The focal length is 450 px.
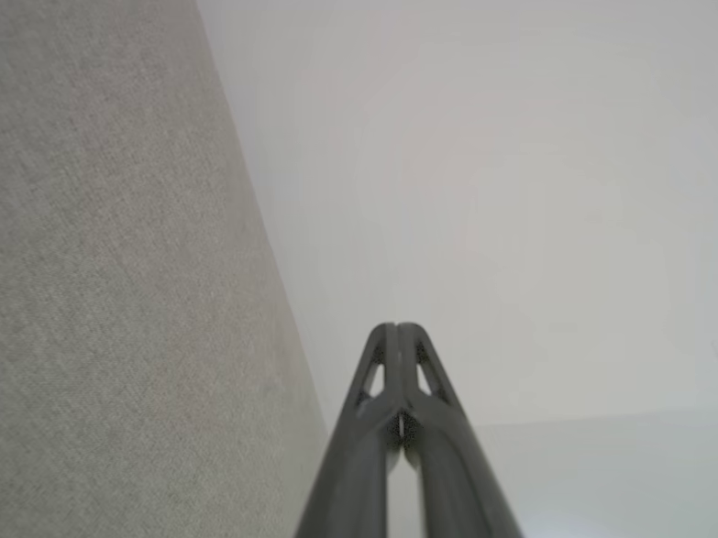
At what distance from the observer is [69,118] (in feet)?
0.64

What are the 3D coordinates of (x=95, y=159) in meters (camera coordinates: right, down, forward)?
(-0.116, -0.048, 0.209)

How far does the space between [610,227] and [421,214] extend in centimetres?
24.2

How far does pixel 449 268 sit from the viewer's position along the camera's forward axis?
615 millimetres

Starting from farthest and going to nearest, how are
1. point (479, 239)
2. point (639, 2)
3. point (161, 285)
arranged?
point (479, 239), point (639, 2), point (161, 285)

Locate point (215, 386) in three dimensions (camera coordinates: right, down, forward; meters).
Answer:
(-0.087, 0.072, 0.287)

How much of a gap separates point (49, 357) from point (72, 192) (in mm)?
67

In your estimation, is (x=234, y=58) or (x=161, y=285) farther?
(x=234, y=58)

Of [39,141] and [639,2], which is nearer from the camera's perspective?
[39,141]

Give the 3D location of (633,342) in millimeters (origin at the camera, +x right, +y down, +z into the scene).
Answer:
(409, 110, 641)

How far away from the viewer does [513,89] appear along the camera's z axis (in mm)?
491

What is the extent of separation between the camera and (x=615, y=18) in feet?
1.43

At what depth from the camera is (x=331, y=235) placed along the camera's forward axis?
2.065ft

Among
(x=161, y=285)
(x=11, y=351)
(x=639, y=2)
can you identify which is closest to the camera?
(x=11, y=351)

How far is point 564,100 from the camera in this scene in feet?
1.59

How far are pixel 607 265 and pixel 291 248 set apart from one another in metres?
0.43

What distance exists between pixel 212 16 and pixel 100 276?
0.39m

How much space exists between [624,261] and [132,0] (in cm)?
59.0

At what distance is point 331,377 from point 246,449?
0.46 meters

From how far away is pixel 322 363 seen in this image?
76.1 cm

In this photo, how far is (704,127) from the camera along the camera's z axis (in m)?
0.47

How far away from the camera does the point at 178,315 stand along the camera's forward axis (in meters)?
0.26

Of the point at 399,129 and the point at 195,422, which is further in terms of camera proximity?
the point at 399,129
